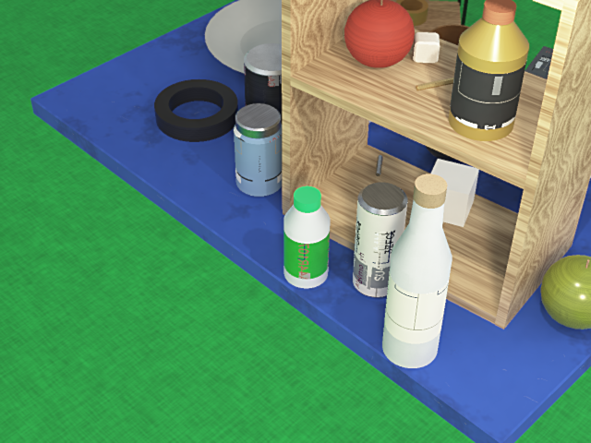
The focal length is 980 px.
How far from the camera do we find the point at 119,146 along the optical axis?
1320 millimetres

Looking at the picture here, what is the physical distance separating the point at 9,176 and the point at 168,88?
1.46m

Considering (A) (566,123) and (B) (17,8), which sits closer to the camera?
(A) (566,123)

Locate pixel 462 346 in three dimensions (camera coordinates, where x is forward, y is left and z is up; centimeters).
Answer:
(106.4, -18.1, -13.6)

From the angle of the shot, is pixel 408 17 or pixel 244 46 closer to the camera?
pixel 408 17

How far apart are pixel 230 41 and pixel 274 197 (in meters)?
0.36

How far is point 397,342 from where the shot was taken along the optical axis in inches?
40.24

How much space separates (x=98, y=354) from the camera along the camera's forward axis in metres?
2.24

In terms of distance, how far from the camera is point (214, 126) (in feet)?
4.33

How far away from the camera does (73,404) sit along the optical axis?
213.4cm

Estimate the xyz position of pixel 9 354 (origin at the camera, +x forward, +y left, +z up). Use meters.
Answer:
(2.236, 0.653, -0.305)

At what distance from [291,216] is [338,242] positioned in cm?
12.5

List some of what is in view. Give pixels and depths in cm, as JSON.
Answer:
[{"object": "bottle", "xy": [306, 239], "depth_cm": 107.5}]

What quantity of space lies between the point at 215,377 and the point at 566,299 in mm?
1272

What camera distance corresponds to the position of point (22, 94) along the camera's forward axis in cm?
299.3

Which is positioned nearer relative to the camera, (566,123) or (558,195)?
(566,123)

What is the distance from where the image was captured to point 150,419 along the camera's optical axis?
210.6cm

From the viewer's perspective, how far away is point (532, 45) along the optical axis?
10.547ft
